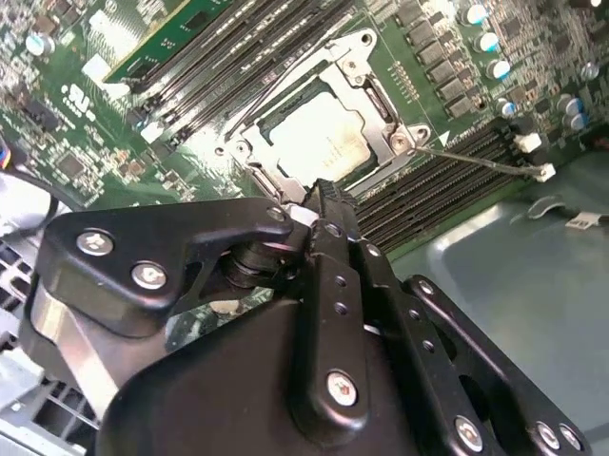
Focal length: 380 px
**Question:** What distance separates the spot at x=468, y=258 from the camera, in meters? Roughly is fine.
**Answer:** about 0.21 m

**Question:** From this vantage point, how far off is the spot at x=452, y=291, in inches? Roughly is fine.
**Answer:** about 8 in

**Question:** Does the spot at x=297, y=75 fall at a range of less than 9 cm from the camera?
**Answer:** no

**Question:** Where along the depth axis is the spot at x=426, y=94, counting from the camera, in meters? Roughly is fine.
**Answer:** about 0.19 m

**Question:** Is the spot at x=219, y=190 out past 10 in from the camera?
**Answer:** no

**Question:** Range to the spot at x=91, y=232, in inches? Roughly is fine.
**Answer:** about 3 in

